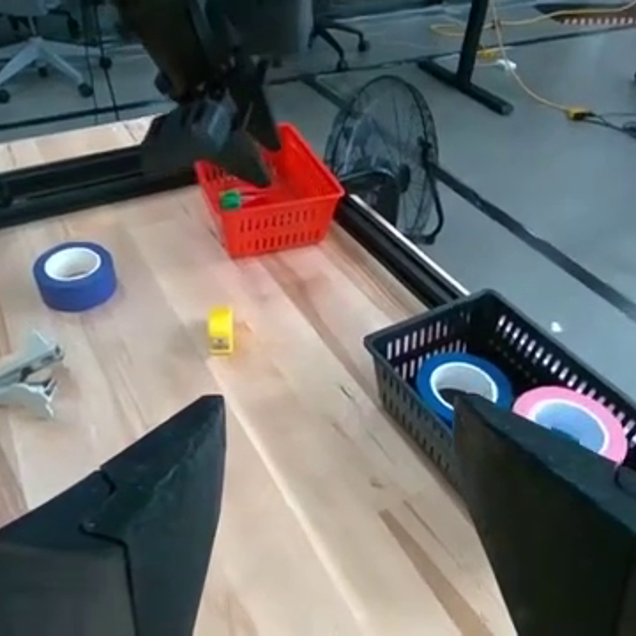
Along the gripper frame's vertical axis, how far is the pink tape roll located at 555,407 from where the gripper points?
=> down 0.109 meters
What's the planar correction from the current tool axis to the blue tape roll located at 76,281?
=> left 0.178 meters; down 0.073 meters
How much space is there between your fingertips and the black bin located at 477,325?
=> 0.323 meters
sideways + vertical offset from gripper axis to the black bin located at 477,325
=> right 0.121 meters; down 0.093 meters
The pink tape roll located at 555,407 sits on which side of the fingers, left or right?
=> right
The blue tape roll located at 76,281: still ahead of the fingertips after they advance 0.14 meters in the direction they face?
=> yep
